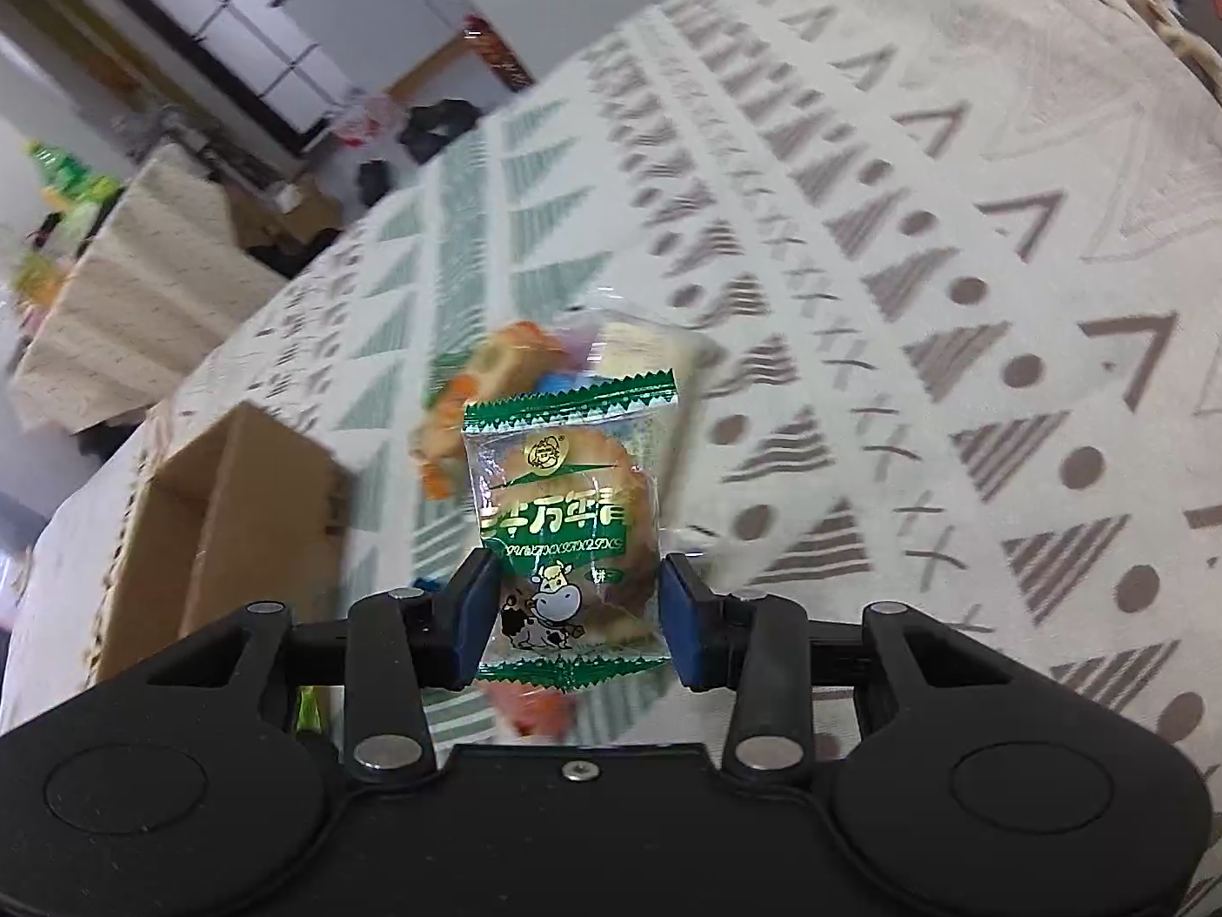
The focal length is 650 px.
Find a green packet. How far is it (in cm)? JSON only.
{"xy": [564, 473], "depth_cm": 13.9}
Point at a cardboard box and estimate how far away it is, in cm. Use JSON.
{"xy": [245, 517], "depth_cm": 31.7}
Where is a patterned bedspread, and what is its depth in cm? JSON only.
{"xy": [955, 222], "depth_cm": 24.2}
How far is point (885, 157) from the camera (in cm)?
28.4
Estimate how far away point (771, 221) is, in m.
0.315
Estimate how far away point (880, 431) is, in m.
0.223
